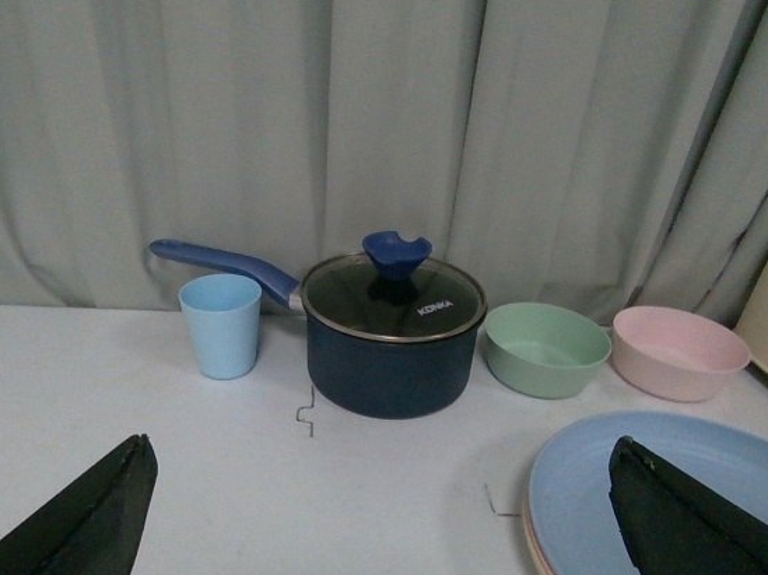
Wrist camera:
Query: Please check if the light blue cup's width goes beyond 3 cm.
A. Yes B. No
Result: A. Yes
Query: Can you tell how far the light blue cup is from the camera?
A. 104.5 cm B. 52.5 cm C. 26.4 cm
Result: B. 52.5 cm
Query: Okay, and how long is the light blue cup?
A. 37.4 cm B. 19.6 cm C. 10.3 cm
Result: C. 10.3 cm
